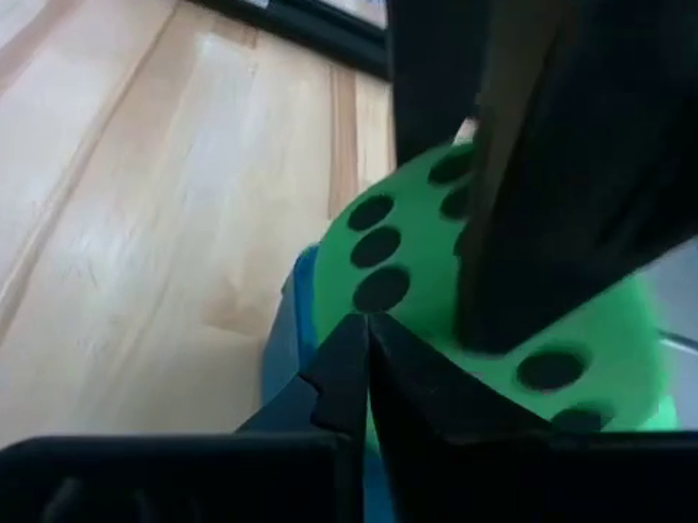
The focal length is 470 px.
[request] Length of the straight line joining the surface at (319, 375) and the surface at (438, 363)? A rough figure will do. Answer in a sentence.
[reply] Between the surface at (319, 375) and the surface at (438, 363), the distance is 2 centimetres.
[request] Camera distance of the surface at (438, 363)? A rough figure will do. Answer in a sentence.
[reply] The depth of the surface at (438, 363) is 8 centimetres.
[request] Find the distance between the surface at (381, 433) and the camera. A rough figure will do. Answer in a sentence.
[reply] In this image, the depth of the surface at (381, 433) is roughly 9 centimetres.
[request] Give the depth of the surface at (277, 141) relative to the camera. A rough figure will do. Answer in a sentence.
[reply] The camera sees the surface at (277, 141) at a depth of 33 centimetres.
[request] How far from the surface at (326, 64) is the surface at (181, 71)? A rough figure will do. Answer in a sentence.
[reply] The 3D distance between the surface at (181, 71) and the surface at (326, 64) comes to 15 centimetres.
